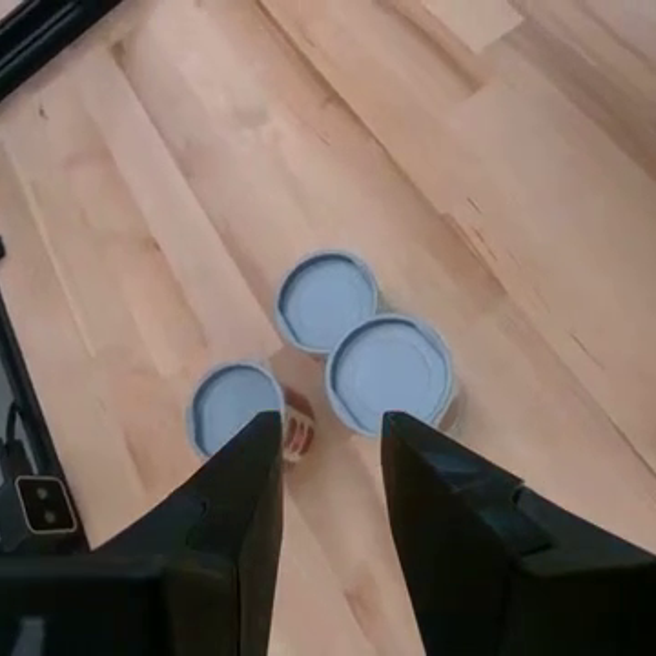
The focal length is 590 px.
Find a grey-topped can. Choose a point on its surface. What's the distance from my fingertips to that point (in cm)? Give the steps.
Where the fingertips would meet: pixel (342, 434), depth ~ 10.9 cm
Grey-topped can: pixel (330, 294), depth ~ 35.4 cm
Ahead = object depth - fingertip depth = 35.4 - 10.9 = 24.5 cm
Right of the fingertips ~ 1.6 cm
Down from the fingertips ~ -4.2 cm
Total distance = sqrt(ahead**2 + right**2 + down**2) = sqrt(24.5**2 + 1.6**2 + (-4.2)**2) = 24.9 cm
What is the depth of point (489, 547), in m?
0.065
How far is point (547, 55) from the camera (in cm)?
40.8
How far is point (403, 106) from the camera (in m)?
0.436
